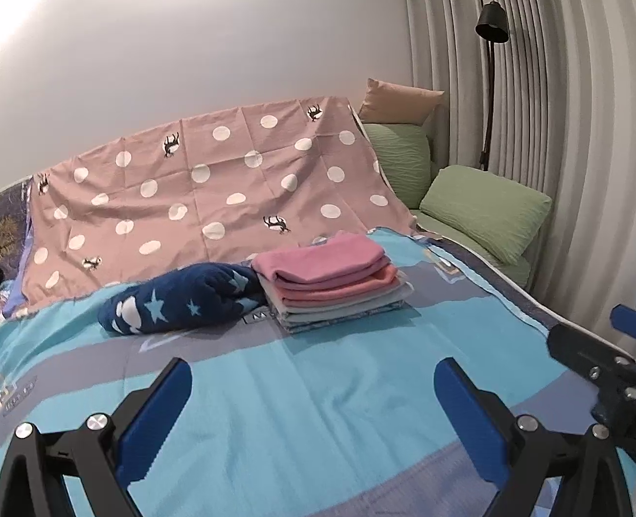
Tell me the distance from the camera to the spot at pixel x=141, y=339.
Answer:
45.4 centimetres
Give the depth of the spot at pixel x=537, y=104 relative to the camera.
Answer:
80.4 centimetres
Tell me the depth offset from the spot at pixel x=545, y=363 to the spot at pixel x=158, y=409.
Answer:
-31.6 centimetres
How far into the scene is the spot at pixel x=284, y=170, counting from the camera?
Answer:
107.3 centimetres
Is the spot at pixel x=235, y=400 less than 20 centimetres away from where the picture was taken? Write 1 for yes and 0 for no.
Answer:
0
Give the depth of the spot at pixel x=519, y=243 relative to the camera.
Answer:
83.4 centimetres
